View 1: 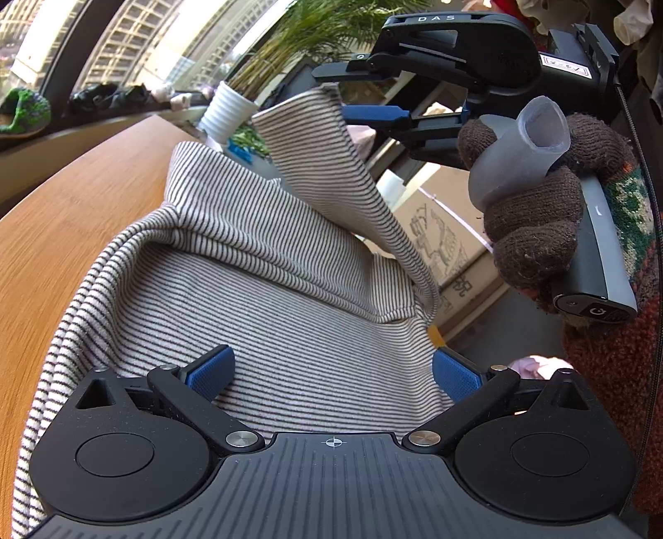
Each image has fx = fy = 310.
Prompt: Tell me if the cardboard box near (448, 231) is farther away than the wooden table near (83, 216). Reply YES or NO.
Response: YES.

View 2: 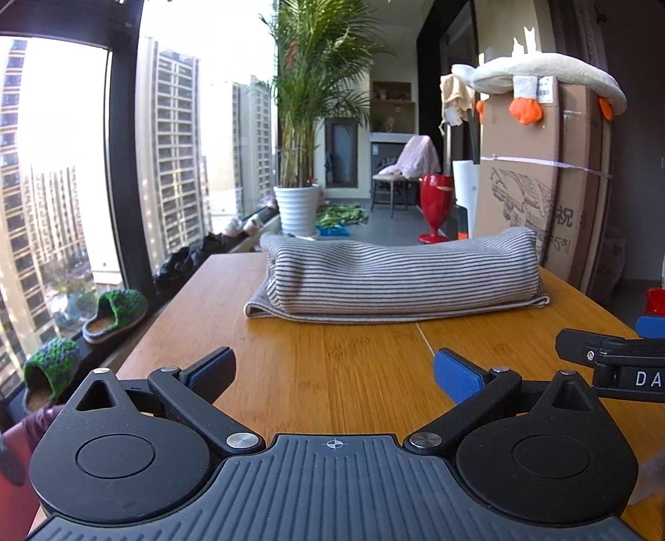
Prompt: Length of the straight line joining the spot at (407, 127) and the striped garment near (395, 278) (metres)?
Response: 4.22 m.

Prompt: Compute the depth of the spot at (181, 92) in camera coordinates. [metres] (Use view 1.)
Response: 1.48 m.

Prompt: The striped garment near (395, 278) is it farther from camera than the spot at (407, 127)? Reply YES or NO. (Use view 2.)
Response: NO.

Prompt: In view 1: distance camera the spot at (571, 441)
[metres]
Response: 0.05 m.

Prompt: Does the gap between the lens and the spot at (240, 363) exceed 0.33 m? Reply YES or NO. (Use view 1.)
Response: NO.

